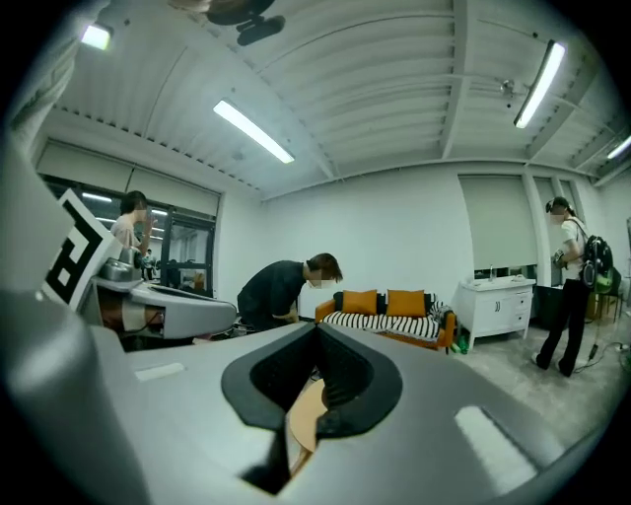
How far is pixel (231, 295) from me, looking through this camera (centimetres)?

252.5 centimetres

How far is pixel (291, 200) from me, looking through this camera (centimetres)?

291.5 centimetres

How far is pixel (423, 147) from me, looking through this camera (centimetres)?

167.6 centimetres

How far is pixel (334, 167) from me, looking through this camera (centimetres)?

234.2 centimetres

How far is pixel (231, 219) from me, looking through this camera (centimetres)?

262.0 centimetres

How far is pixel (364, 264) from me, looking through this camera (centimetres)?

220.1 centimetres

